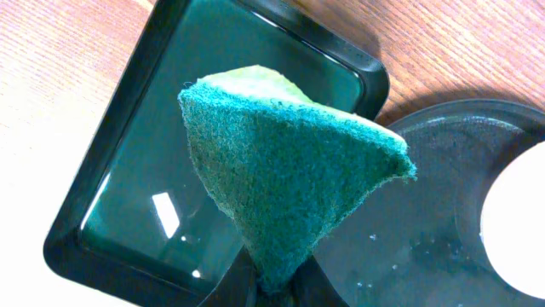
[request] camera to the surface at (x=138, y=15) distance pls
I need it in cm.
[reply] 23.2 centimeters.
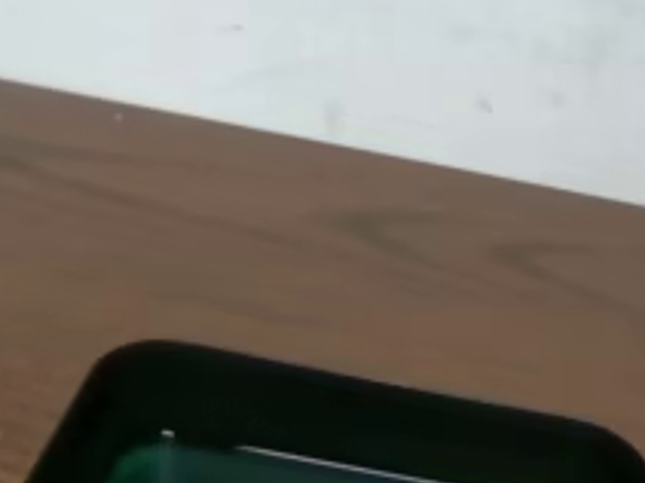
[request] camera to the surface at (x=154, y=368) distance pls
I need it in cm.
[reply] 34.2 centimeters.
